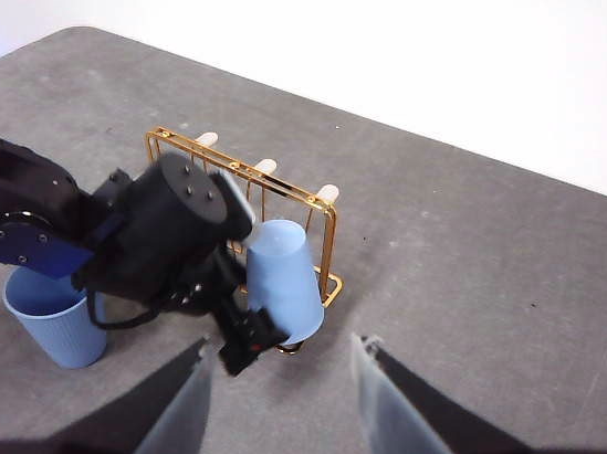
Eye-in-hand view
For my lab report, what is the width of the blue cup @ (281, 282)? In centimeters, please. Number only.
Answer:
6.1
